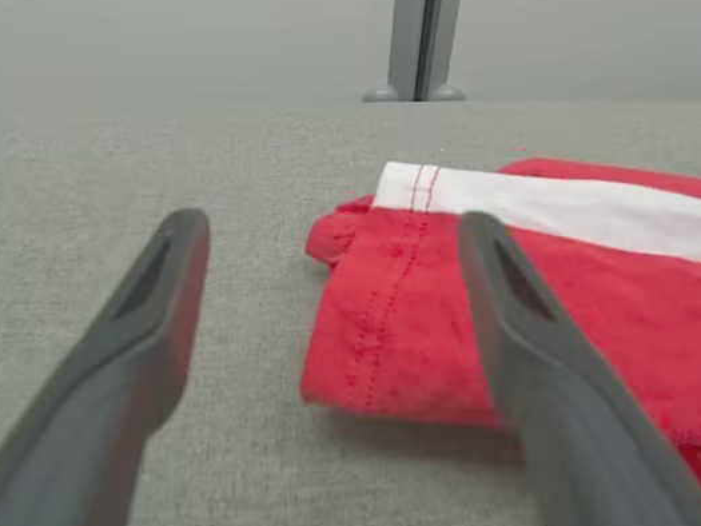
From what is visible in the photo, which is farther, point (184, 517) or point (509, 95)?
point (509, 95)

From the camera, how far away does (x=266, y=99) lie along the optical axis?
0.66 metres

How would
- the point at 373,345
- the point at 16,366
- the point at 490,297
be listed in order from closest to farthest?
the point at 490,297, the point at 373,345, the point at 16,366

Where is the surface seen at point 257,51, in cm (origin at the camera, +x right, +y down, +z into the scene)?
(-9.2, -20.8, 62.7)

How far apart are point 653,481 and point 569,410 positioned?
0.034ft

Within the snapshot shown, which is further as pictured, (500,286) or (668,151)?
(668,151)

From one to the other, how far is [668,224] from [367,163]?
0.511 feet

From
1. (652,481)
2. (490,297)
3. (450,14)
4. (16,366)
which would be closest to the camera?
(652,481)

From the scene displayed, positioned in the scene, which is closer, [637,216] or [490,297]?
[490,297]

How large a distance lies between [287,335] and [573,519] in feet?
0.54

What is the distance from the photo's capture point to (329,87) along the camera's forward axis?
65.8 centimetres

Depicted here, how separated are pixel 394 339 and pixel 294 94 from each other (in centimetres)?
52.8

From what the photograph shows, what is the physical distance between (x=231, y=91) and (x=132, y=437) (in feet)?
1.99

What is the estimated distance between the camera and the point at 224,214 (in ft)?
0.91

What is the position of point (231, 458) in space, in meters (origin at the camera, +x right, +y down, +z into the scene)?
(-0.033, 0.054, 0.191)

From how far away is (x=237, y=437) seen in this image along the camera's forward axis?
0.642 ft

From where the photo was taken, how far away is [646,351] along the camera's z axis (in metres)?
0.17

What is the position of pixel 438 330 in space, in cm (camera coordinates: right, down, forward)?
(2.3, 1.7, 17.3)

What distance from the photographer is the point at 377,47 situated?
635 millimetres

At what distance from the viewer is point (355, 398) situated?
175 mm

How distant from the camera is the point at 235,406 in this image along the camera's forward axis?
203mm

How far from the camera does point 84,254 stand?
0.26m

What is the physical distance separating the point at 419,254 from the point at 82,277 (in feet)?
0.43
